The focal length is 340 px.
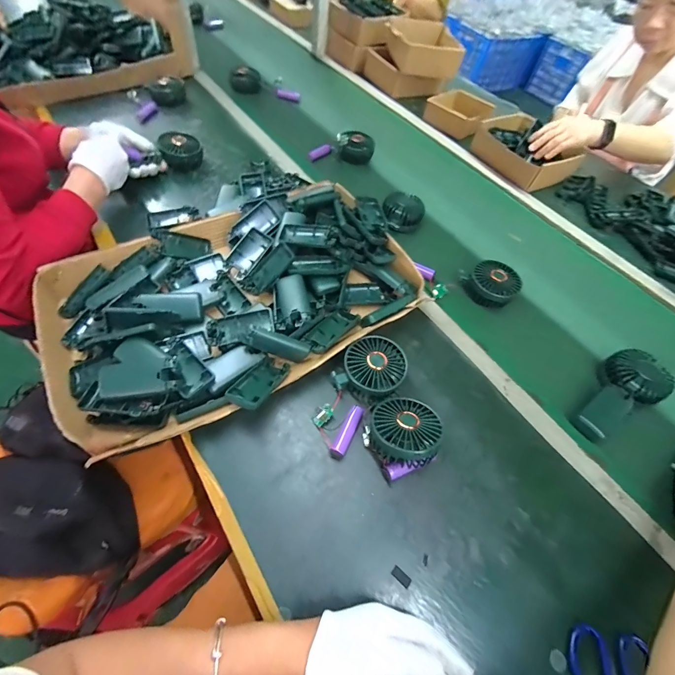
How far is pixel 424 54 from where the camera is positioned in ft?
3.057

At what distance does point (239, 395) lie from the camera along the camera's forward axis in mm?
410

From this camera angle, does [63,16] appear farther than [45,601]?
Yes

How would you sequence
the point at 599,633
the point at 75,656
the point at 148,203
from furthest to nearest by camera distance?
the point at 148,203
the point at 599,633
the point at 75,656

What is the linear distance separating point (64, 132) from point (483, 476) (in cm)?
94.9

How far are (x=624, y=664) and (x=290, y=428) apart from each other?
421 millimetres

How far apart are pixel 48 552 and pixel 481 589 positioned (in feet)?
1.790

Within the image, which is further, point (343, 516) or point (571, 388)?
point (571, 388)

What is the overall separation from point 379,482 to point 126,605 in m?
0.637

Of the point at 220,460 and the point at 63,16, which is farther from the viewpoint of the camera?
the point at 63,16

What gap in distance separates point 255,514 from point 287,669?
142 millimetres

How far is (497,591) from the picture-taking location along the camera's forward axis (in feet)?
1.200

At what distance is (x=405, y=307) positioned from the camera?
51.5 centimetres

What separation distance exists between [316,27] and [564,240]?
102.2cm

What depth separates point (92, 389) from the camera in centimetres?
41.0

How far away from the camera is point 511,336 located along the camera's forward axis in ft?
1.858

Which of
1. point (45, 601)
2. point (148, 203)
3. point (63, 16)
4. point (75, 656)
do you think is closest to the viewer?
point (75, 656)

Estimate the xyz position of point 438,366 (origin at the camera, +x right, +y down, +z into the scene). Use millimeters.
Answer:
(150, 43, 498)

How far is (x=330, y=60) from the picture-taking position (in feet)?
3.727

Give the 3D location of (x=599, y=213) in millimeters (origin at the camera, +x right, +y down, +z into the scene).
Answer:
(590, -279, 757)

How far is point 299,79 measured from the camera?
3.939 feet

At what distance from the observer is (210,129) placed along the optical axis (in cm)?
83.8

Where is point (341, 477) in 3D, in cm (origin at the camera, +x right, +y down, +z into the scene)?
(0.5, 17.4, 42.0)
